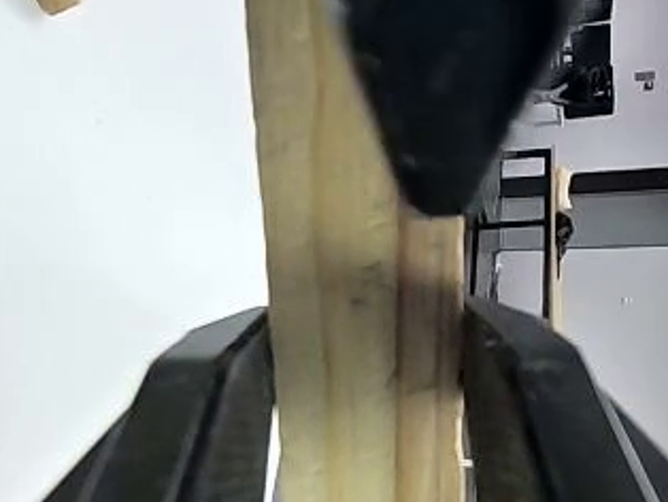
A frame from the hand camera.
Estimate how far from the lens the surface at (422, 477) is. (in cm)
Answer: 10.1 centimeters
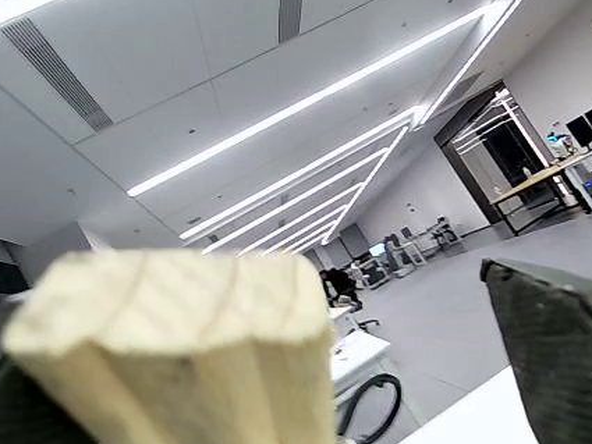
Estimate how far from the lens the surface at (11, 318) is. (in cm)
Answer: 6.3 centimeters
